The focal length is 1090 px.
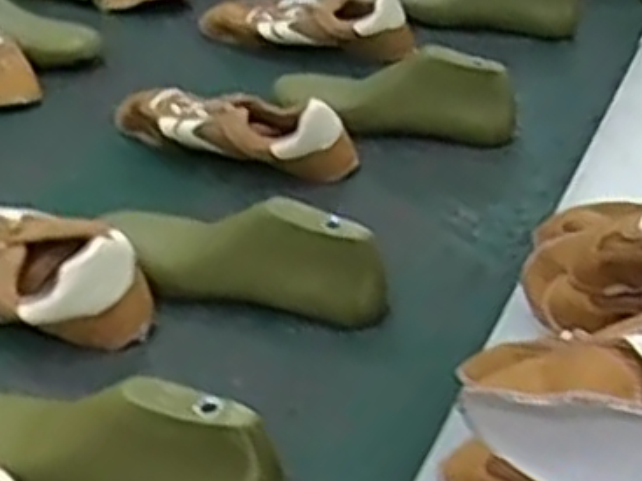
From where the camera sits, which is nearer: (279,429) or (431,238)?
(279,429)

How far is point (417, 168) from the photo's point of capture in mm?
1059

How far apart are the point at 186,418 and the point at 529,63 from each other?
721mm

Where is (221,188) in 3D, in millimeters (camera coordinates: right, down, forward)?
(-90, -49, 1062)

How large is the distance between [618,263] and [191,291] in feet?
1.216

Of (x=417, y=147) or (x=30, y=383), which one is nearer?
(x=30, y=383)

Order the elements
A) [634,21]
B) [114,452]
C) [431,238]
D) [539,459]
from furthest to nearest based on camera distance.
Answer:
1. [634,21]
2. [431,238]
3. [114,452]
4. [539,459]

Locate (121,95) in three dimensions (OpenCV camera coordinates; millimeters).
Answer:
(-198, -149, 1179)

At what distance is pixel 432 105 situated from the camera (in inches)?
43.30

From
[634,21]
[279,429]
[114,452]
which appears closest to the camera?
[114,452]

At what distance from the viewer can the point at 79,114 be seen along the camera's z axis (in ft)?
3.881

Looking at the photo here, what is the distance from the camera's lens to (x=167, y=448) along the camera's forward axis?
2.223 ft

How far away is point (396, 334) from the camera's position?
2.868ft

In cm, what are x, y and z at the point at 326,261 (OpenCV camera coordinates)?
(0.5, 1.6, 82.8)

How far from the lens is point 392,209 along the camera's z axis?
3.310ft

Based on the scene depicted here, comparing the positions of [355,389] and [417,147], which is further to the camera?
[417,147]

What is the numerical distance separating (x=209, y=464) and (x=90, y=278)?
0.659ft

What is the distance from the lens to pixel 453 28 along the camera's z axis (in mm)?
1317

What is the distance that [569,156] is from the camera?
1084 mm

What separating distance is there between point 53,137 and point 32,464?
0.547 metres

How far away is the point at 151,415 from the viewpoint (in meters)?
0.673

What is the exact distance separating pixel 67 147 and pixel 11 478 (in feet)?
1.748

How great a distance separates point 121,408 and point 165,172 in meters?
0.446
